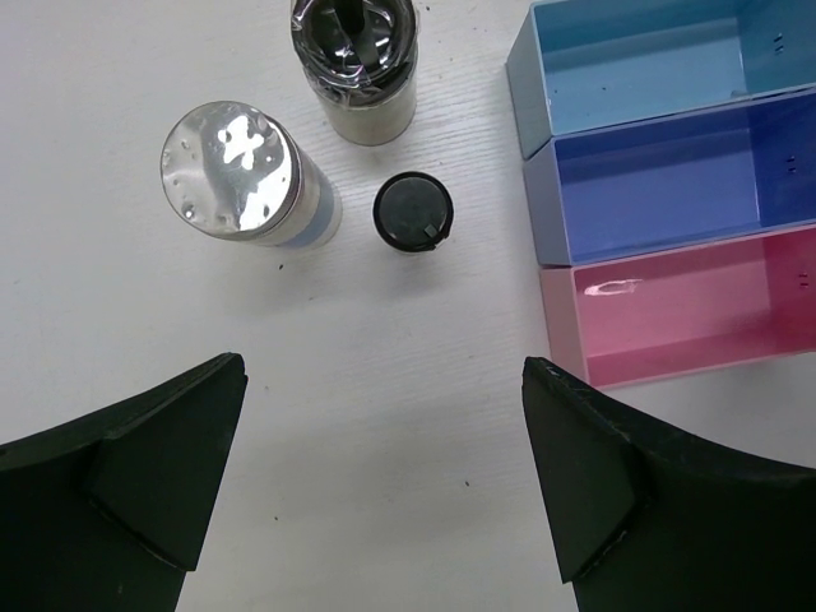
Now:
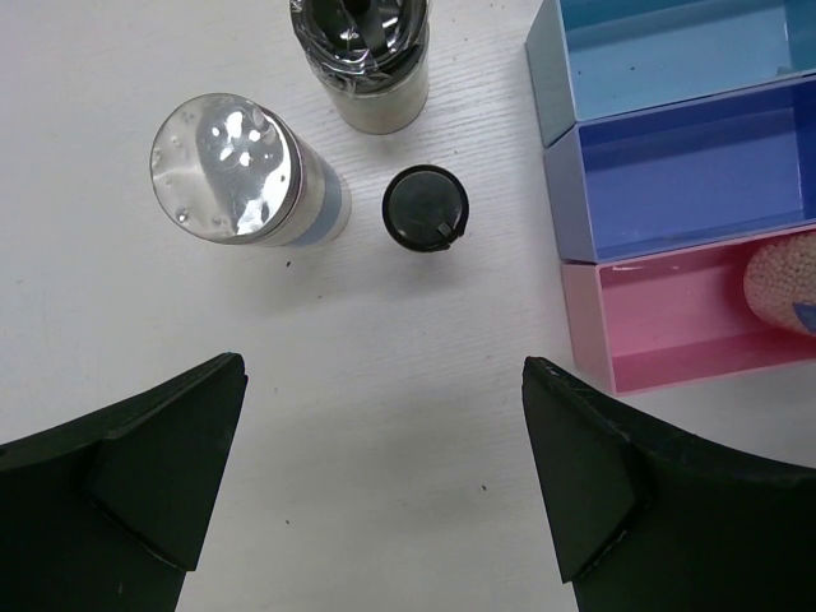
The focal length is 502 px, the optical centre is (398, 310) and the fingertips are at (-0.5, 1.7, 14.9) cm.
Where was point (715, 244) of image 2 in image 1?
[682, 248]
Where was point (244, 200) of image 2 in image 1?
[247, 199]
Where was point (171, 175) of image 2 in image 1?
[179, 175]
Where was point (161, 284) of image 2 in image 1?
[157, 286]
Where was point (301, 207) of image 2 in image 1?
[299, 207]
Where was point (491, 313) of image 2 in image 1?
[474, 314]
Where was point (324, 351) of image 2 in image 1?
[315, 351]
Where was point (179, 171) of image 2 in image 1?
[187, 172]
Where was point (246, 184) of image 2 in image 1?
[250, 184]
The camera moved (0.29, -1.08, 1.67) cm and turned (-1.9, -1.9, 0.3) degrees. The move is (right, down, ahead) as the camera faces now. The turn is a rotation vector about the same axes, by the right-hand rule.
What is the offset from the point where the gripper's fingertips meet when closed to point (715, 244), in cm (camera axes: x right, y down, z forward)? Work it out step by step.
Match in image 1: (682, 248)
Lens distortion: small
With the camera's turn undone = (682, 248) rotated by (1.9, 1.9, -0.3) degrees = (705, 228)
Shift in y = 228 - 244 = -16 px
Pixels from centre = 228 - 310 = -82 px
Depth = (focal length * move down - pixels from centre * move ahead) / shift = (502 * (-1.08) - (-82) * 1.67) / (-16) = (-542.16 - (-136.94)) / (-16) = -405.22 / (-16) = 25.3 cm
Right of the camera ~ 16.2 cm
Down from the camera ~ -3.4 cm
Offset = (right, down, depth) - fingertips = (16.2, -3.4, 25.3) - (-0.5, 1.7, 14.9) = (16.7, -5.1, 10.4) cm
Would closing now pinch that exact spot? no
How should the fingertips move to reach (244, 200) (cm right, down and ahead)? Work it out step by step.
Match in image 1: (247, 199)
Lens distortion: small
With the camera's turn undone = (247, 199) rotated by (1.9, 1.9, -0.3) degrees = (263, 183)
Shift in x = 263 - 244 = 19 px
Pixels from centre = 263 - 398 = -135 px
Depth = (focal length * move right - pixels from centre * move ahead) / shift = (502 * 0.29 - (-135) * 1.67) / 19 = (145.58 - (-225.45)) / 19 = 371.03 / 19 = 19.5 cm
Right of the camera = (x - centre x) * depth / focal length = (244 - 398) * 19.5 / 502 = -6.0 cm
Down from the camera = (y - centre y) * depth / focal length = (200 - 310) * 19.5 / 502 = -4.3 cm
Offset = (right, down, depth) - fingertips = (-6.0, -4.3, 19.5) - (-0.5, 1.7, 14.9) = (-5.5, -6.0, 4.6) cm
Would closing now pinch that exact spot? no
